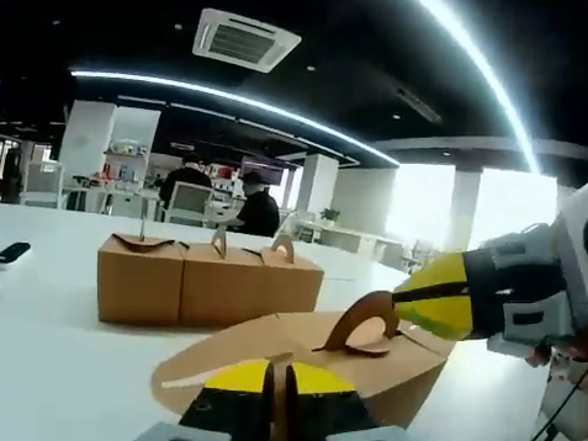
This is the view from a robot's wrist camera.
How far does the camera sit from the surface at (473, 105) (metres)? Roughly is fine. 2.4m
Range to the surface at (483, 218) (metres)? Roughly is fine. 3.4m
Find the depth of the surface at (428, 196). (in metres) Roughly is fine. 4.3m
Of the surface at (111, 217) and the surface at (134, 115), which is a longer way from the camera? the surface at (134, 115)
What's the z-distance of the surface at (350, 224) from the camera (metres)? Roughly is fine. 5.4m
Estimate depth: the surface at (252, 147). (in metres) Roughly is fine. 5.4m
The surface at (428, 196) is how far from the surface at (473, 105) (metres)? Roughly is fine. 2.1m
